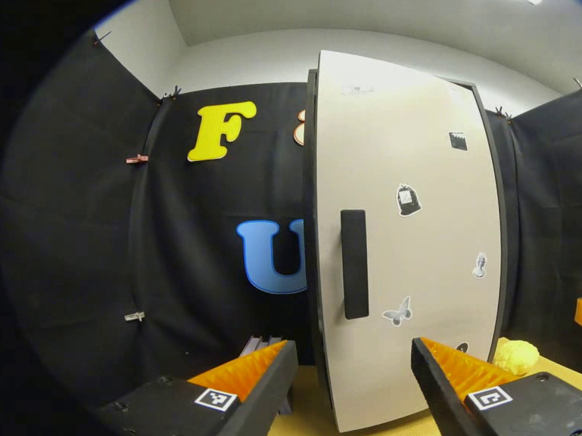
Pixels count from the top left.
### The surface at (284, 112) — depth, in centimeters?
94.7

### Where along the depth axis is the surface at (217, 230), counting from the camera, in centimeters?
89.3

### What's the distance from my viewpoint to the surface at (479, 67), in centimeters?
90.8

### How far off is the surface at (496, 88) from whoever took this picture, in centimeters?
87.9

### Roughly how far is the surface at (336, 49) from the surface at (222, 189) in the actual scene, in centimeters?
103.2

